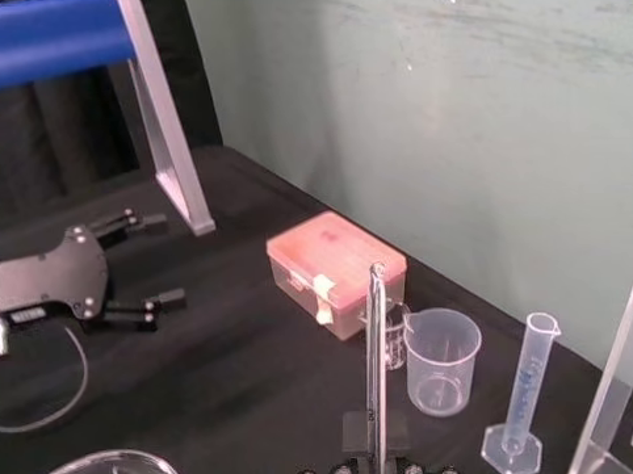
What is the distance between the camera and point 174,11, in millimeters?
882 millimeters
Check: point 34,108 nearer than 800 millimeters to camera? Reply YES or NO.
NO
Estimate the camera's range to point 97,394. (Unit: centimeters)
45.2 centimeters
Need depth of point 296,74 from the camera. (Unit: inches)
43.4 inches
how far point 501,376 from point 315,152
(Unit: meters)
0.829 meters
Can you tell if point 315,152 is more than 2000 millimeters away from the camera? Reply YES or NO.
NO
